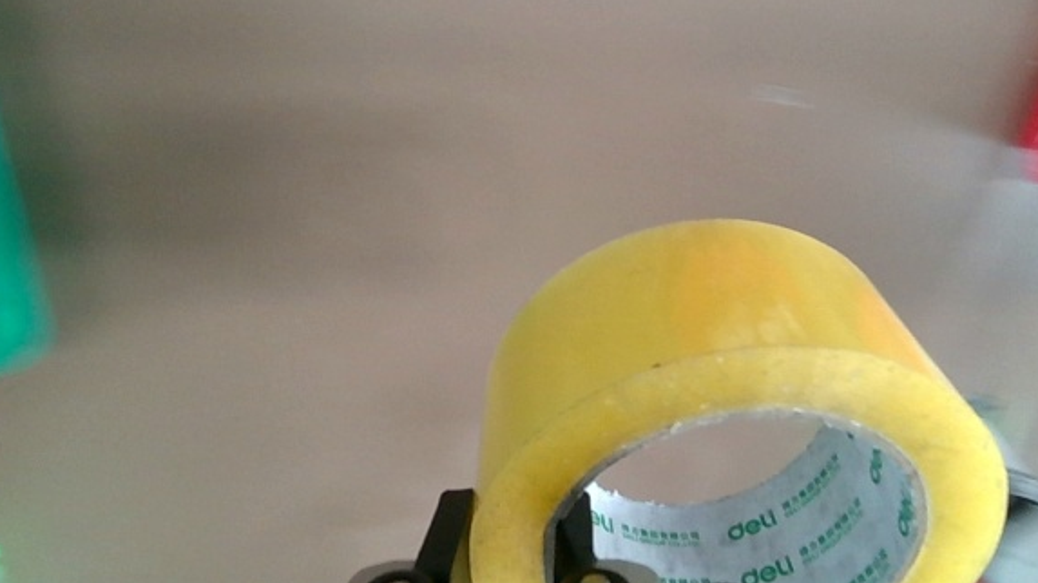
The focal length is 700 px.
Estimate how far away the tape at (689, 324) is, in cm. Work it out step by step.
Physical size: about 9.8 cm
Edge pixels: (481, 448), (992, 437)
Apparent size = sqrt((992 - 481)^2 + (448 - 437)^2) = 511 px
Distance from the camera = focal length * physical size / apparent size = 700 * 9.8 / 511 = 13.4 cm
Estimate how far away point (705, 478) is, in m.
0.765
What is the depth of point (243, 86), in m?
0.402
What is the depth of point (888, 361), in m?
0.120
